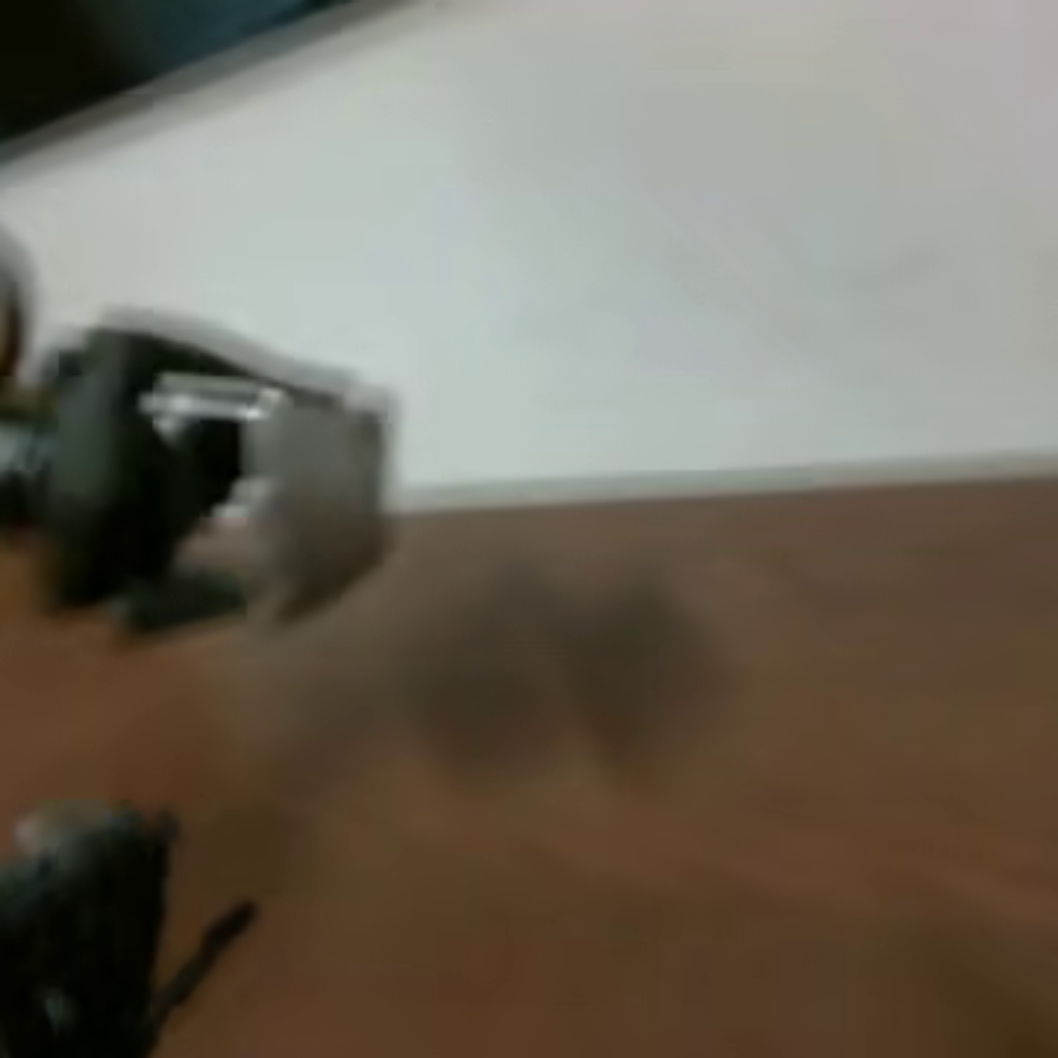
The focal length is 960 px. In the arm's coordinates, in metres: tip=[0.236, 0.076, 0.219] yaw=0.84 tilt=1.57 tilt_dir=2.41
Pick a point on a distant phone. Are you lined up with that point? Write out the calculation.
Distant phone: at (315, 486)
Going straight down, the gripper lands: below the image
Gap right in the image ~ -0.124 m
Gap up in the image ~ 0.255 m
Image right, in the arm's axes = (cos(yaw), sin(yaw)) = (cos(0.84), sin(0.84)) = (0.667, 0.745)
Image up, in the arm's axes = (-sin(yaw), cos(yaw)) = (-0.745, 0.667)
Move = gap right * image right + gap up * image up = -0.124 * (0.667, 0.745) + 0.255 * (-0.745, 0.667) = (-0.273, 0.078) m
New position = tip + move = (0.236, 0.076) + (-0.273, 0.078) = (-0.037, 0.154) m
Length of the move = sqrt((-0.273)**2 + 0.078**2) = 0.284 m
Lined up (within 0.02 m)? 0.284 >= 0.02, so no
